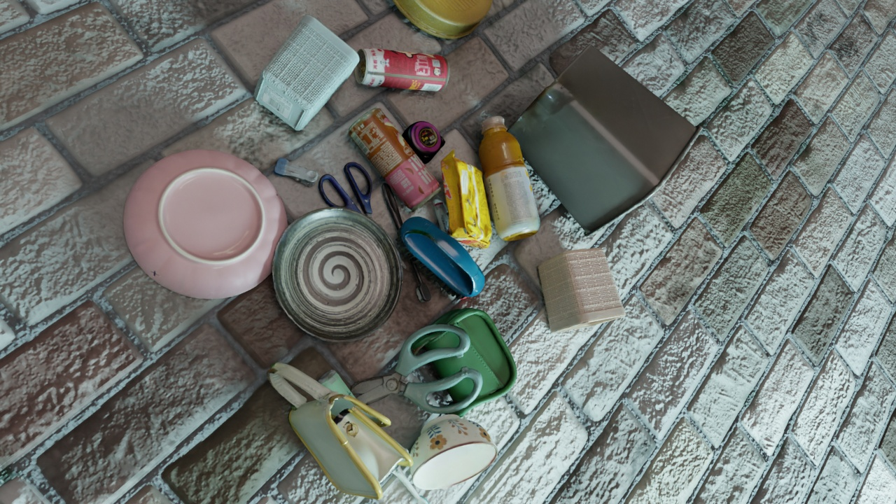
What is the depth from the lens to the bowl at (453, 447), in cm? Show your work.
Edge pixels: (410, 451), (497, 451)
Real size across the view ≈ 11.1 cm
Size in pixels = 497 − 410 = 87 px
Focal length ≈ 640 px
Distance from the camera = focal length × real size ÷ size in pixels = 640 × 11.1 ÷ 87 = 81.7 cm
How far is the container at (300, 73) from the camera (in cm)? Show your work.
Edge pixels: (335, 34), (274, 114)
Real size across the view ≈ 13.5 cm
Size in pixels = √((335 − 274)² + (114 − 34)²) = 101 px
Distance from the camera = focal length × real size ÷ size in pixels = 640 × 13.5 ÷ 101 = 85.5 cm
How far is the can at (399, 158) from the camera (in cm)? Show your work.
Edge pixels: (360, 117), (427, 200)
Real size across the view ≈ 15.1 cm
Size in pixels = √((427 − 360)² + (200 − 117)²) = 107 px
Distance from the camera = focal length × real size ÷ size in pixels = 640 × 15.1 ÷ 107 = 90.3 cm
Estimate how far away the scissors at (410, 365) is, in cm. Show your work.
Edge pixels: (352, 387), (482, 387)
Real size across the view ≈ 16.7 cm
Size in pixels = 482 − 352 = 130 px
Distance from the camera = focal length × real size ÷ size in pixels = 640 × 16.7 ÷ 130 = 82.2 cm
